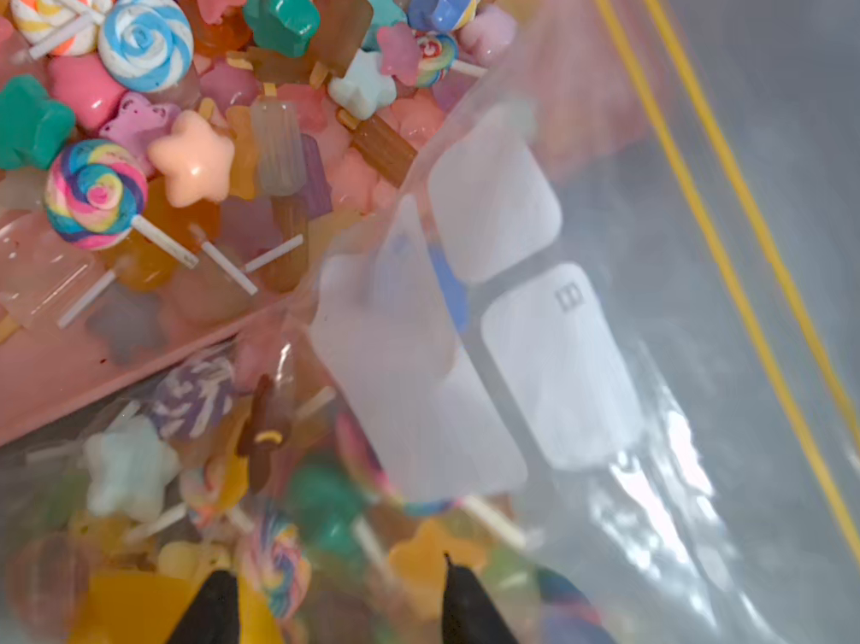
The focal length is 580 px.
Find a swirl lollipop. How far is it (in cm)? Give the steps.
Location: (148, 46)
Edge pixels: (103, 63), (188, 20)
Apparent size = sqrt((188 - 103)^2 + (63 - 20)^2) = 95 px
Physical size ≈ 2.6 cm
Distance = focal length * physical size / apparent size = 580 * 2.6 / 95 = 15.9 cm
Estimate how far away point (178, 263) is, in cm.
16.5
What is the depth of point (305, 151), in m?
0.187
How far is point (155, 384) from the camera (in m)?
0.162
